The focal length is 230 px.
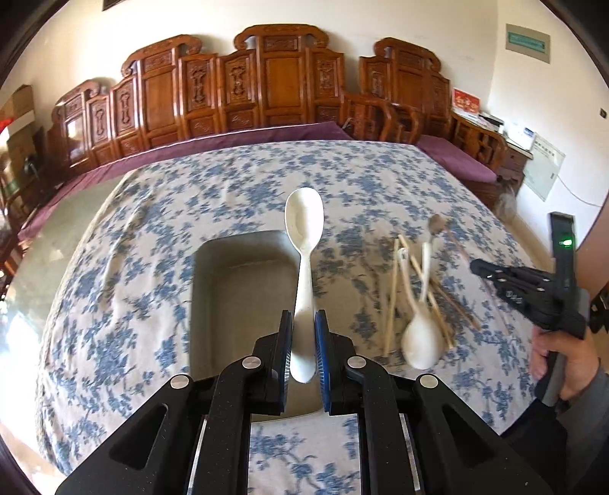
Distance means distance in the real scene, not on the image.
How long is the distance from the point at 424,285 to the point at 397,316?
0.208 ft

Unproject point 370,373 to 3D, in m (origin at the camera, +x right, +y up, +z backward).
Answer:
(0.023, -0.040, -0.073)

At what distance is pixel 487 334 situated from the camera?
23.9cm

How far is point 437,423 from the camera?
0.047 meters

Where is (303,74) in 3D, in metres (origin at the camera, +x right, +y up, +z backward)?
(-0.006, 1.014, -0.994)

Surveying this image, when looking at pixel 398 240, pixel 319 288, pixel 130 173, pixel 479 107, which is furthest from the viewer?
pixel 479 107

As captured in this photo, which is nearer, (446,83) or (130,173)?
(130,173)

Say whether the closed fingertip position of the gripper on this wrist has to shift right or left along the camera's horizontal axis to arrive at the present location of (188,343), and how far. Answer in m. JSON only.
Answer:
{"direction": "left", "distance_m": 0.102}

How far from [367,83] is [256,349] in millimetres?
1507

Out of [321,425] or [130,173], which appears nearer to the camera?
[321,425]

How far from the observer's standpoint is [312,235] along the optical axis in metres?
0.209

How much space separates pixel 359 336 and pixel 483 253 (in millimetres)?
311

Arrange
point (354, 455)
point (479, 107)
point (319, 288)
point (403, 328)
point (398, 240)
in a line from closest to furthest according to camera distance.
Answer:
point (354, 455), point (403, 328), point (319, 288), point (398, 240), point (479, 107)

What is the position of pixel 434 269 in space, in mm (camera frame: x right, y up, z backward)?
(199, -15, -319)

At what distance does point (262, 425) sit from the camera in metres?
0.180

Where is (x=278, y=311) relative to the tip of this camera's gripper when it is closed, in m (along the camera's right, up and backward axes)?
(-0.029, -0.027, -0.137)

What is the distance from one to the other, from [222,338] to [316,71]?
136.6 centimetres

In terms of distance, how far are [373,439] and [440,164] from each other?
1.109 metres

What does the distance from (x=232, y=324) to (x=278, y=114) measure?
4.004ft

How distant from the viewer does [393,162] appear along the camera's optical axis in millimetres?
584

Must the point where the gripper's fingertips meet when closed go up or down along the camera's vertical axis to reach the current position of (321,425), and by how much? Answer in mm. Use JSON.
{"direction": "down", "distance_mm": 124}

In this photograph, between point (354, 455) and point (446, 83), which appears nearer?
point (354, 455)

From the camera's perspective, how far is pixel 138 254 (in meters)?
0.324

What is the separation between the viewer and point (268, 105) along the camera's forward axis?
1.070m

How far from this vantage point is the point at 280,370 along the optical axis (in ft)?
0.259

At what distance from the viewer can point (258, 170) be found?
0.514 meters

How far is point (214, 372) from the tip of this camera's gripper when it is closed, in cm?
14.8
